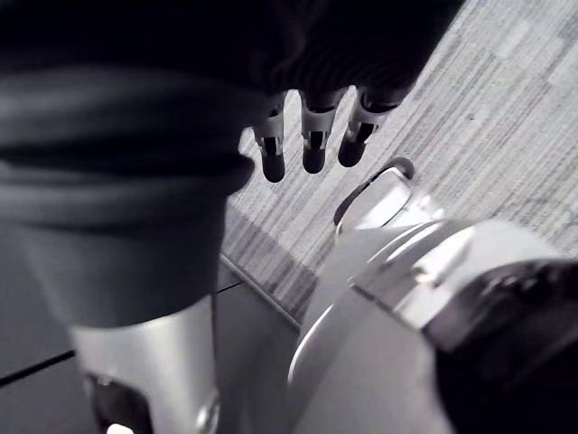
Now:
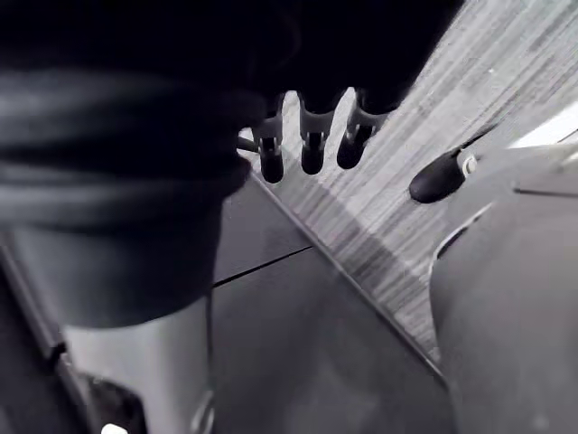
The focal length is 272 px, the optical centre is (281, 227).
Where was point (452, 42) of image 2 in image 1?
hidden
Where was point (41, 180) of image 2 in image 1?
on the gripper
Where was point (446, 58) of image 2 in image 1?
hidden
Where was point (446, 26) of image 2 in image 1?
on the gripper
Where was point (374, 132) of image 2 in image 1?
on the gripper
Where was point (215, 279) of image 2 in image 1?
hidden
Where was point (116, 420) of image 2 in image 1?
on the gripper
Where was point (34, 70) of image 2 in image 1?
on the gripper
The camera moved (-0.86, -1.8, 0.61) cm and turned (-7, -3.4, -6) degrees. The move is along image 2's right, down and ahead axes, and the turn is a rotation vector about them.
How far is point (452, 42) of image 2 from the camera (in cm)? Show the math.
Match in image 1: hidden, so can't triangulate
Estimated depth ≈ 50.1 cm
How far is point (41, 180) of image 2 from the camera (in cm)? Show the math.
Match in image 1: it moves with the camera, so can't triangulate
Estimated depth ≈ 4.9 cm
